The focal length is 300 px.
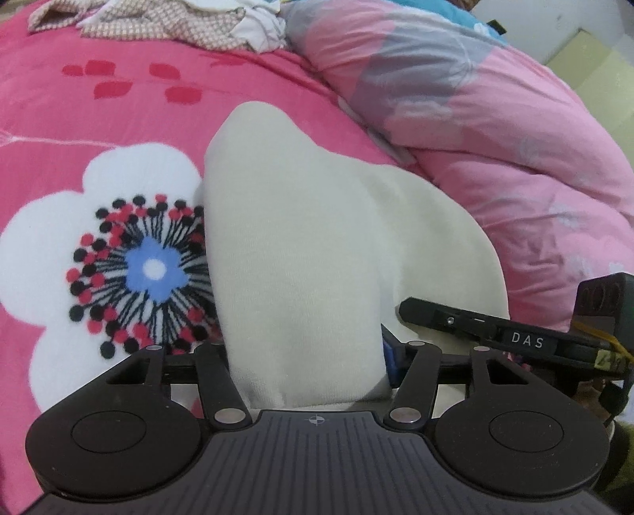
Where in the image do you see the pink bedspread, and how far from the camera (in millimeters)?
[79, 131], 181 millimeters

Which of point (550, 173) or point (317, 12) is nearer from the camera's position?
point (550, 173)

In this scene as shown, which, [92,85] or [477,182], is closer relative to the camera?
[92,85]

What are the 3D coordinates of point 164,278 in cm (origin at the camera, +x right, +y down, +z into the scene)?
(-9.9, 1.2, 17.3)

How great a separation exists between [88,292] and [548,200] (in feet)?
1.539

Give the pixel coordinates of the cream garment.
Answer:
(300,246)

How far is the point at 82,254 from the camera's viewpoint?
0.147 meters

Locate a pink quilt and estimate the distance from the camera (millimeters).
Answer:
(495, 131), 310 millimeters

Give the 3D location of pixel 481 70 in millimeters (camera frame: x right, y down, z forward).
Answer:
(220, -255, 294)

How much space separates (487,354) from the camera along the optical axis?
81mm

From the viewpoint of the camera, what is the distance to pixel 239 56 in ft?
1.243

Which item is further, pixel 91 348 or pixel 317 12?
pixel 317 12

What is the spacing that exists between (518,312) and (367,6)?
0.510 metres

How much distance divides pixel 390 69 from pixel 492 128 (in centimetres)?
16.4

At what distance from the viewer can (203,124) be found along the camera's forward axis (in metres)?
0.264

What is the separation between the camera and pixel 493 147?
325 millimetres

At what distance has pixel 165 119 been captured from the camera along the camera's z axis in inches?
9.54

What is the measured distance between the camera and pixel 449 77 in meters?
0.312

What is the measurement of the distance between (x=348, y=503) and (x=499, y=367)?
2.58 inches

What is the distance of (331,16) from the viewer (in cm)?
37.1
